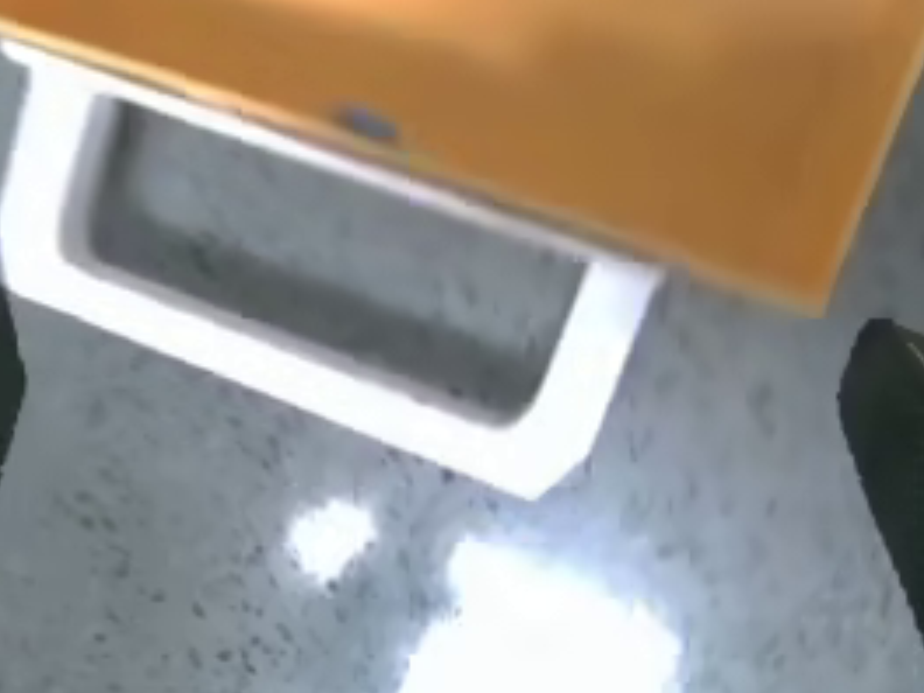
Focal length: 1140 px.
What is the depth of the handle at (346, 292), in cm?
25.8
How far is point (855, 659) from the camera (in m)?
0.27
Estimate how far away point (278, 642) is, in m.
0.30
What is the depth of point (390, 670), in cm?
29.6
